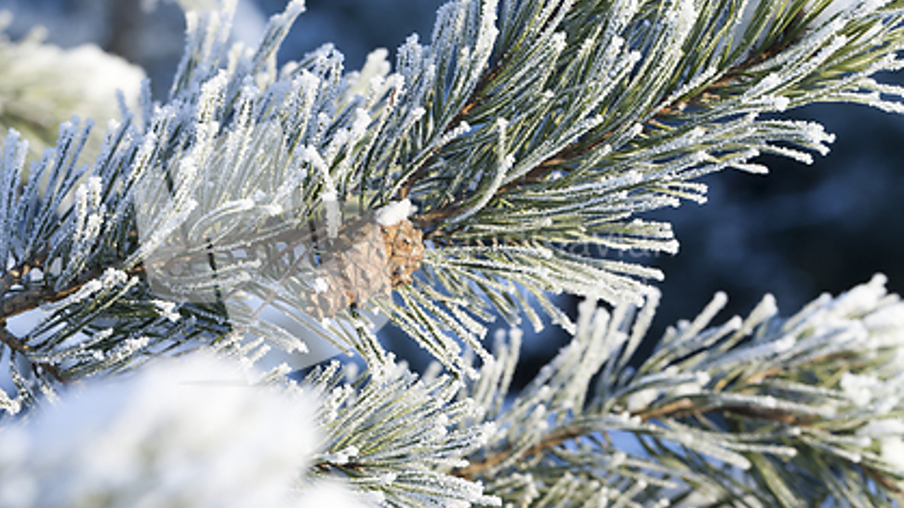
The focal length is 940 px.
### Please report the distance between the lens and pixel 749,124. Answer in m.
0.294

### i need the depth for the small pine cone @ 366,266
Answer in m.
0.301

### is pixel 81,439 more distant from the lens than pixel 158,176
Write 1 for yes and 0 for no.
0

### how about pixel 472,234, is it farther than 0.6 m from the camera
Write 1 for yes and 0 for no.
0

### In three-dimensional space, how far apart are pixel 749,124 and the small pine cone @ 366,266, in m?
0.128

### How far apart are pixel 158,176 and pixel 472,234 in real space, point to point, in m?
0.104

